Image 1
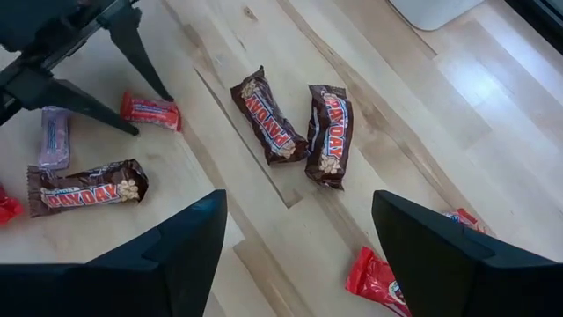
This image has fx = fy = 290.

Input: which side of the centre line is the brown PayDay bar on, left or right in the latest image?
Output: left
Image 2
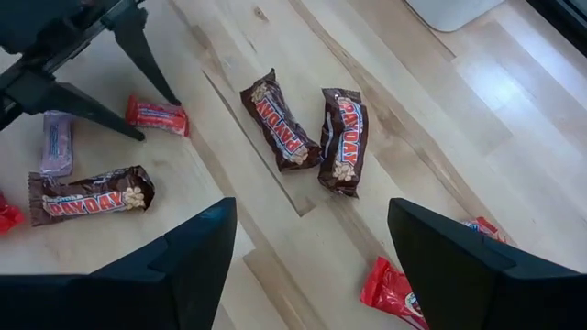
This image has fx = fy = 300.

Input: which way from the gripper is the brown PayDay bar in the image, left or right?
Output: left
